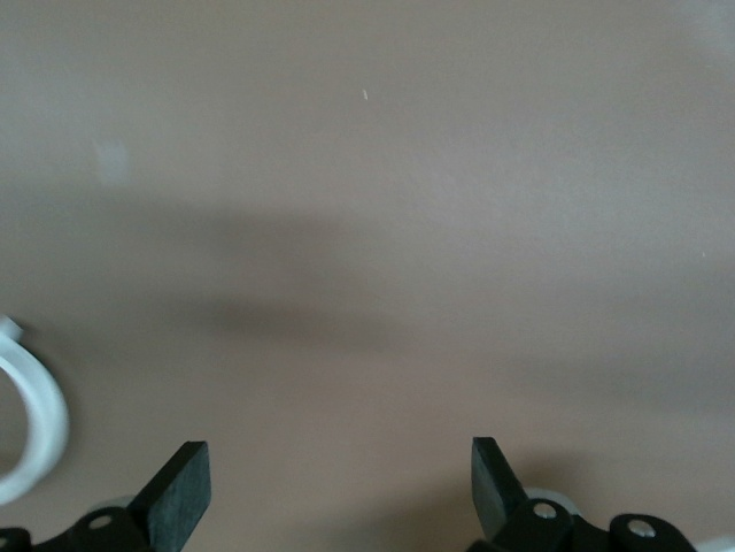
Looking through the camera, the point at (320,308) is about 39.0 cm away.
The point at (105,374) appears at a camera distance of 40.0 cm.
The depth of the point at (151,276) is 38.4 cm.
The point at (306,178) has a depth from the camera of 37.0 cm.
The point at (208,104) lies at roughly 35.8 cm from the camera.
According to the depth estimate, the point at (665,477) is 42.2 cm from the camera.
